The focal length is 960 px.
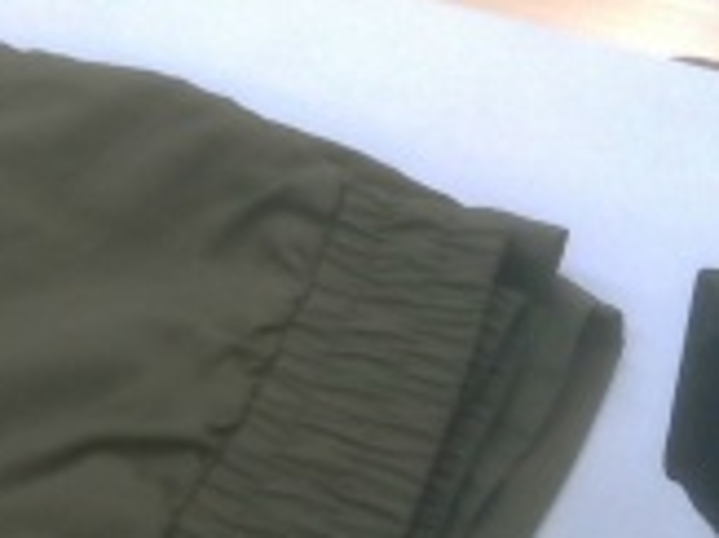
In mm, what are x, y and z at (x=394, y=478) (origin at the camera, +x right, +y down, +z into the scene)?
(7, 48, 223)

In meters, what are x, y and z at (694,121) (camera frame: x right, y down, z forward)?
(0.115, -0.052, 0.360)

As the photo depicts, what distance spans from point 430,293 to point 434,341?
0.047ft

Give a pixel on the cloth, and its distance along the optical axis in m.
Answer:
[77,297], 0.274 m

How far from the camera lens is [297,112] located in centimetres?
35.6

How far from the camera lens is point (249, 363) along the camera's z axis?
245mm

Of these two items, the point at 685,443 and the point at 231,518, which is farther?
the point at 231,518

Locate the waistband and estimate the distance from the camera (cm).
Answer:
(324, 447), 22.9 cm

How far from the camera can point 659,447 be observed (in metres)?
0.262

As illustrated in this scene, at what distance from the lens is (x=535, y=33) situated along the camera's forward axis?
1.303ft

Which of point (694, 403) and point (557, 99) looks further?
point (557, 99)

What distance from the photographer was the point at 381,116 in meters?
0.356

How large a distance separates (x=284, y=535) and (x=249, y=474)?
0.019 metres

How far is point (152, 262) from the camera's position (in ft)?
0.939

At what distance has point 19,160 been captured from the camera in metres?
0.292

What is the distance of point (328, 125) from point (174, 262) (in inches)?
3.72

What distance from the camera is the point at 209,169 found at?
288 millimetres

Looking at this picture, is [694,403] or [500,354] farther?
[500,354]

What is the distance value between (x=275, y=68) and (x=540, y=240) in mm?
158
